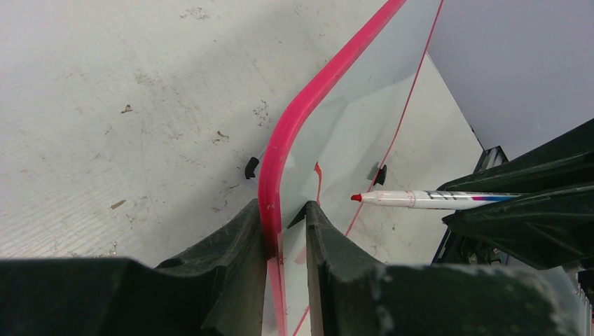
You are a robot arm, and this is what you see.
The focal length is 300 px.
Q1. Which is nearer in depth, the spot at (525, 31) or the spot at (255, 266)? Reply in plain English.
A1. Comparing the spot at (525, 31) with the spot at (255, 266), the nearer to the camera is the spot at (255, 266).

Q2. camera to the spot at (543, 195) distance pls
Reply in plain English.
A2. The spot at (543, 195) has a depth from the camera of 0.16 meters.

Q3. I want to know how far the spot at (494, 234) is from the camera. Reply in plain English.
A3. Measured from the camera, the spot at (494, 234) is 0.17 meters away.

